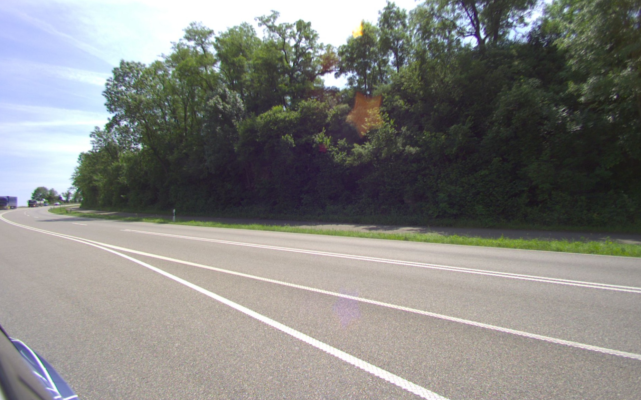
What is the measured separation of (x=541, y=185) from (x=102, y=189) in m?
75.7

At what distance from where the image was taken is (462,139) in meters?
19.0

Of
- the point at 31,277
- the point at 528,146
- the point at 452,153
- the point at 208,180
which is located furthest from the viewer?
the point at 208,180

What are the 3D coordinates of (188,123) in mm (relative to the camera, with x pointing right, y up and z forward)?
(-18342, 10305, 47570)

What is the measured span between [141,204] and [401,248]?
49649mm

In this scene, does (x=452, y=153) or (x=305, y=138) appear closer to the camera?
(x=452, y=153)

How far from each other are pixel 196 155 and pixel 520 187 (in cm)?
2941

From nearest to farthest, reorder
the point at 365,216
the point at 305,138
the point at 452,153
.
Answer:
the point at 452,153
the point at 365,216
the point at 305,138

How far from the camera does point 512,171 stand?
18106 mm

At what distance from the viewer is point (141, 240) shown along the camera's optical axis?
553 inches

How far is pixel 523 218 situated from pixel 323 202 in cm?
1288

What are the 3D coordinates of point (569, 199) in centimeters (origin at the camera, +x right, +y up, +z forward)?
(1140, 2, 1596)

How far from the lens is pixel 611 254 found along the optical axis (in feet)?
29.1

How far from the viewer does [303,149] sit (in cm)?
2679

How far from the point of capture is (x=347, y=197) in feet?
81.3

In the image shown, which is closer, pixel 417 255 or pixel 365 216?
pixel 417 255

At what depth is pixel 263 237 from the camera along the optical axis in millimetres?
14278

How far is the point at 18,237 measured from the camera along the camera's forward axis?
16.6 metres

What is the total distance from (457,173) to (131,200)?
49.4 m

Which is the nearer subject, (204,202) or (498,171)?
(498,171)

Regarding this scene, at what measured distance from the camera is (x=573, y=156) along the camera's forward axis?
1624 centimetres

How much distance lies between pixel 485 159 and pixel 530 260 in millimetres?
11923

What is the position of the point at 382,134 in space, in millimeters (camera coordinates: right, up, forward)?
(3949, 4074, 22104)
